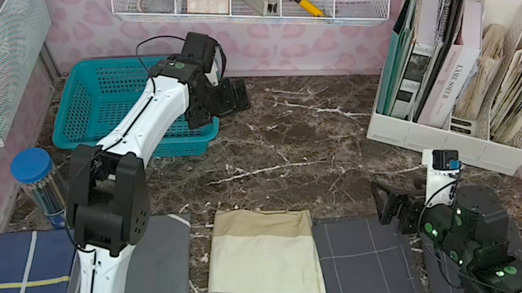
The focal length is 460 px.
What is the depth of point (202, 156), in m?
1.07
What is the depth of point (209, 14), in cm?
97.6
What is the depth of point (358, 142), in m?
1.09
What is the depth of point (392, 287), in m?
0.86
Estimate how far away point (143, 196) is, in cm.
60.3
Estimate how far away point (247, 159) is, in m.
1.06
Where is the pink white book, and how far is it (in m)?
(442, 100), 1.010 m
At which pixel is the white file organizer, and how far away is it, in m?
(467, 73), 0.948 m
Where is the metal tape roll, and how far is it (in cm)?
(161, 4), 98.7 cm
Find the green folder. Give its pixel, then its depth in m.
(400, 45), 0.894 m
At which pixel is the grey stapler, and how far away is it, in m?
(261, 1), 0.913 m
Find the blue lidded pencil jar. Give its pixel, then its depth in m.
(32, 169), 0.808 m
